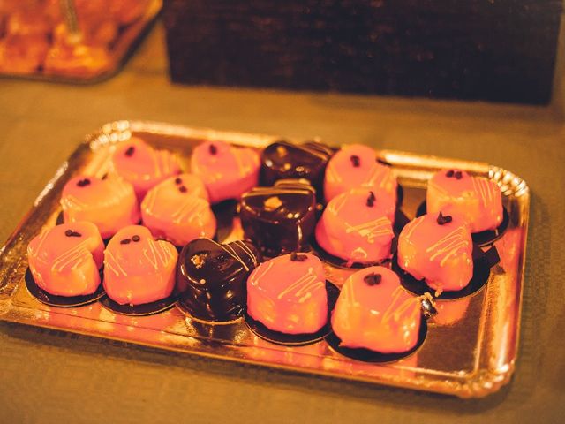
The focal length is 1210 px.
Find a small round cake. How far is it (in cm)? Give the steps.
Position in the image: (377, 313)
Endpoints: (342, 288), (417, 341)
Apparent size = sqrt((417 - 342)**2 + (341 - 288)**2) = 92 px
Actual size ~ 6.5 cm
Depth = focal length * actual size / apparent size = 1210 * 6.5 / 92 = 85.5 cm
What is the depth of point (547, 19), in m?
1.085
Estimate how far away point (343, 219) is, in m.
0.935
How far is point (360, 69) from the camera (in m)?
1.158
